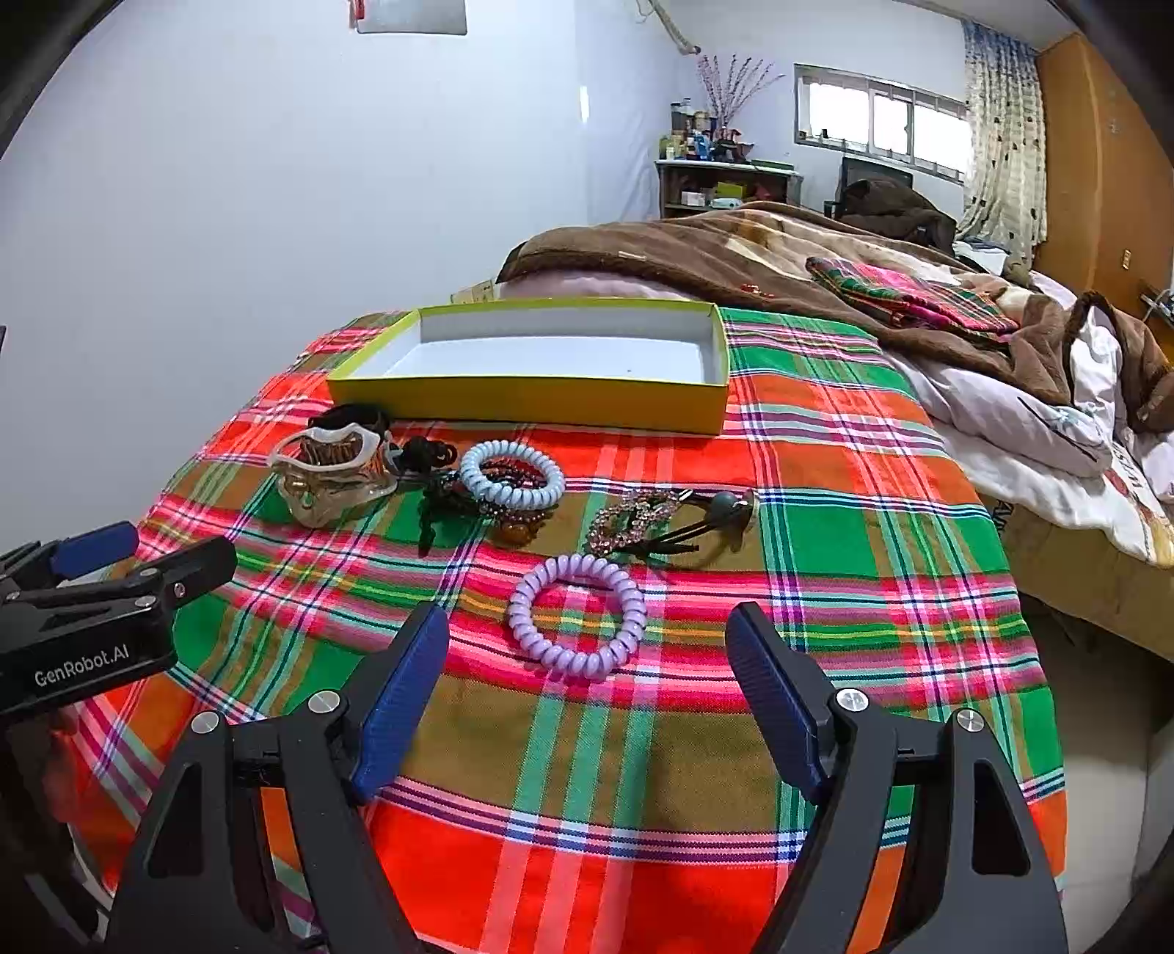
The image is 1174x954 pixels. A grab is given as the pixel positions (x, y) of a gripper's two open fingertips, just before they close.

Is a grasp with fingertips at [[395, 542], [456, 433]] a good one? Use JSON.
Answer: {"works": false, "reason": "off_balance"}

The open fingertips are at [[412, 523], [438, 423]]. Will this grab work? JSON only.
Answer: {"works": false, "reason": "off_balance"}

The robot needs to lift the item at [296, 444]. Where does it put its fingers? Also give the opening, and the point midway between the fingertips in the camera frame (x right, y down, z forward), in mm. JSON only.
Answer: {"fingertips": [[290, 528], [398, 437]], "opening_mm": 87, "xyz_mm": [-134, -7, 230]}

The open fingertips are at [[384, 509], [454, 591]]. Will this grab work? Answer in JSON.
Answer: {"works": false, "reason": "misses"}

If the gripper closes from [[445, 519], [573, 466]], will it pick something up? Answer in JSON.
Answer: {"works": true}

